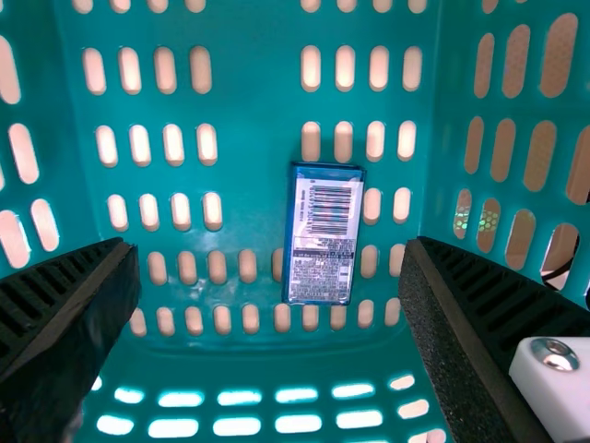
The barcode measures 0.02 m across.
